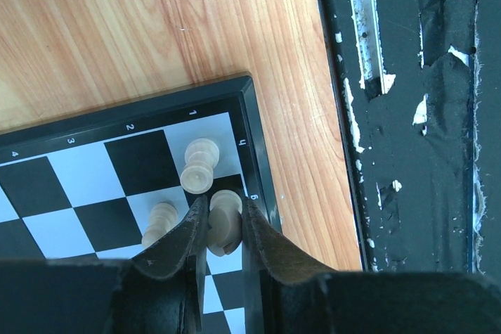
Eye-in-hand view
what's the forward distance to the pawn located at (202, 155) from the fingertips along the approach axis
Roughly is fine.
About 1 cm.
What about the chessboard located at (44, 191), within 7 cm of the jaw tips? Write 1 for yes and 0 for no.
0
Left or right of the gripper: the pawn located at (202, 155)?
Hmm, left.
